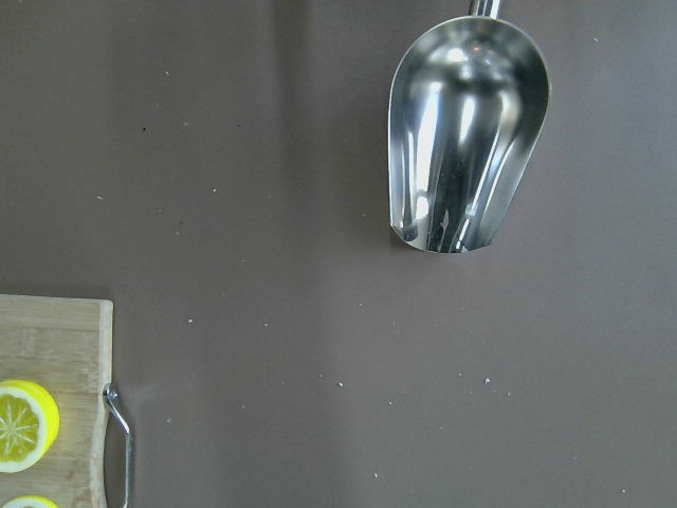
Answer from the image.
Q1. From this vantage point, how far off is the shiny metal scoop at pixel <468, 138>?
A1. About 316 millimetres

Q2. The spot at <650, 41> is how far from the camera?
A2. About 333 millimetres

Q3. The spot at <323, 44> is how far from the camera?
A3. About 347 millimetres

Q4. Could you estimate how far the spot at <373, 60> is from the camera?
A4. About 346 millimetres

